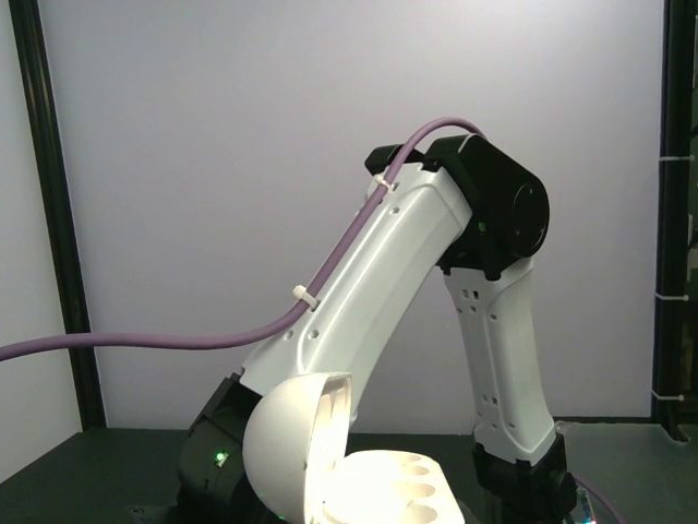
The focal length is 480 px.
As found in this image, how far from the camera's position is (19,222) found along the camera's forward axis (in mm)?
806

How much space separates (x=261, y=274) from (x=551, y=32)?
58.3 cm

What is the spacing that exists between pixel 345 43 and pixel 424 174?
506 millimetres

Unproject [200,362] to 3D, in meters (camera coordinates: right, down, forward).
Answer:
(-0.262, 0.180, 0.862)

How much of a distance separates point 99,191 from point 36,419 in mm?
396

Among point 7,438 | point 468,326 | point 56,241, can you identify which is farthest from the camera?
point 56,241

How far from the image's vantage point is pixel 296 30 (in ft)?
2.42

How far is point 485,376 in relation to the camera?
0.40 metres

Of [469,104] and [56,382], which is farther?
[56,382]

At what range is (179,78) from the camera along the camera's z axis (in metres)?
0.79

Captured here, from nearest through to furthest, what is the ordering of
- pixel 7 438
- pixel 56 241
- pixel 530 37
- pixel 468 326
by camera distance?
pixel 468 326
pixel 530 37
pixel 7 438
pixel 56 241

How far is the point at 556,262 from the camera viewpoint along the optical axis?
0.71 m

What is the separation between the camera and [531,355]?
393 millimetres

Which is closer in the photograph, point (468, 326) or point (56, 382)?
point (468, 326)

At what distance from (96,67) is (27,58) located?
109mm

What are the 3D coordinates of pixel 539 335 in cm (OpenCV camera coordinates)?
(30.6, 11.8, 73.8)

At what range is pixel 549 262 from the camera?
71.8cm

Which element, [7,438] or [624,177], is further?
[7,438]

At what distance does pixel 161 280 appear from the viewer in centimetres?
85.6

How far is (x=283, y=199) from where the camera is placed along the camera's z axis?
0.79m

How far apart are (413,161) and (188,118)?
0.58 metres

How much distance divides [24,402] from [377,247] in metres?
0.79

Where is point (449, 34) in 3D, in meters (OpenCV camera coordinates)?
(0.150, -0.336, 0.692)
